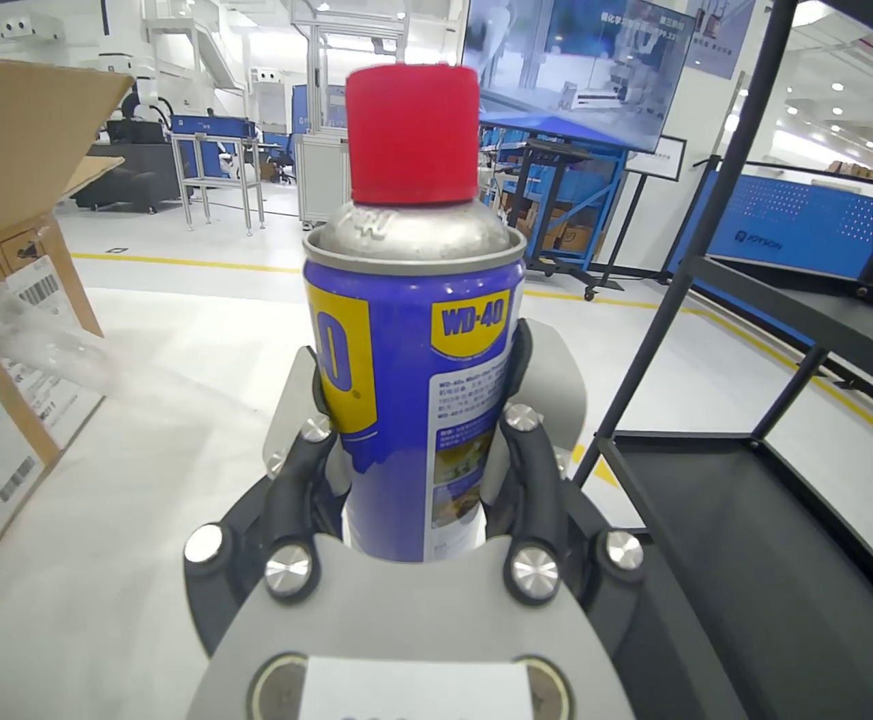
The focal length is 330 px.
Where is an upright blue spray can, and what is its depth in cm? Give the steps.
Position in the image: (409, 382)
Endpoints: (310, 311), (518, 315)
Size in pixels = √((518 - 310)² + (315 - 311)²) = 208 px
Real size ≈ 5.5 cm
Depth = focal length × real size / size in pixels = 330 × 5.5 / 208 = 8.7 cm
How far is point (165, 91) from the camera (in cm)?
372.1
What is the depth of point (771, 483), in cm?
56.0
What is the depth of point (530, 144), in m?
2.12
